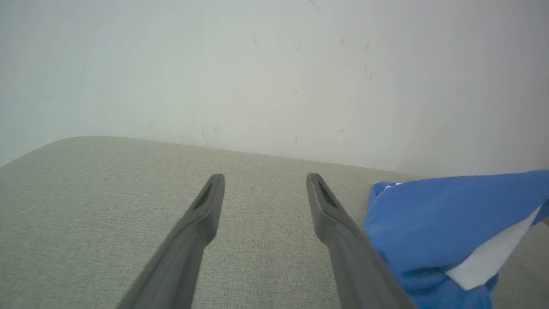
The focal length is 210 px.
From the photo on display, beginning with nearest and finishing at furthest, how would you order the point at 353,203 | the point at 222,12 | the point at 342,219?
the point at 342,219, the point at 353,203, the point at 222,12

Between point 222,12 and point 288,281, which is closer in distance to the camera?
point 288,281

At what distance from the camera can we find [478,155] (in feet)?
2.13

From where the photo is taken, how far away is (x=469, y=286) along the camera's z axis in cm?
16.3

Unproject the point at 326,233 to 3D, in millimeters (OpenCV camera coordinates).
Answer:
(20, 27, 81)

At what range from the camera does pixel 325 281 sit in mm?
220

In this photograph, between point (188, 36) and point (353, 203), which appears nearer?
point (353, 203)

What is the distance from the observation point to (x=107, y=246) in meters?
0.21

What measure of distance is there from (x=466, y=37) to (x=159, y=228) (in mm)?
760

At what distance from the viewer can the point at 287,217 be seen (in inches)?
11.41

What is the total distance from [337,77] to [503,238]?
0.47 m

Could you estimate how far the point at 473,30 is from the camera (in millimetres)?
481

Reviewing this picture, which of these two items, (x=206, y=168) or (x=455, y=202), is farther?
(x=206, y=168)

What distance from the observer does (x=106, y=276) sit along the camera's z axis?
0.620 feet

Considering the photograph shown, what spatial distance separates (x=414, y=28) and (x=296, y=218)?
0.54 m

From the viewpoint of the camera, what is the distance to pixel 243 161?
424mm

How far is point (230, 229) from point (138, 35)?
52.2 centimetres

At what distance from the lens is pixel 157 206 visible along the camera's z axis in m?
0.27

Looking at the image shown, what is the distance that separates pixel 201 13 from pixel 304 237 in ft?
1.70

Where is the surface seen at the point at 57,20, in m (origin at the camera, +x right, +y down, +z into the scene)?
(-0.518, -0.342, 0.461)

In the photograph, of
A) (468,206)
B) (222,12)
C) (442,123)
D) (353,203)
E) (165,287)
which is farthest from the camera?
(442,123)

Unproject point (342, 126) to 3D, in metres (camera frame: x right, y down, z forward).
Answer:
(0.194, -0.107, 0.602)

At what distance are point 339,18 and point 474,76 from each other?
402 millimetres
